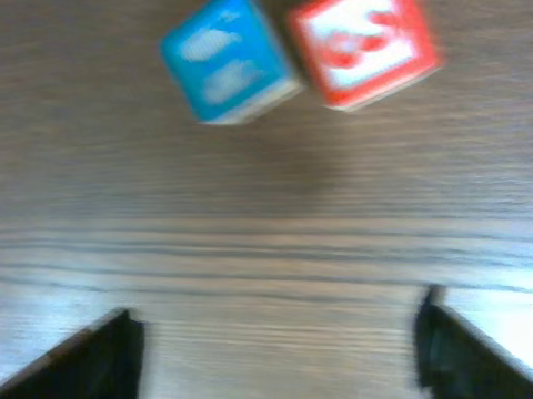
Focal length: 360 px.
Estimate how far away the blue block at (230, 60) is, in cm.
11.1
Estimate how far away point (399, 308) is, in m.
0.15
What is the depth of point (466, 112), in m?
0.12
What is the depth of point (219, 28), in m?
0.11
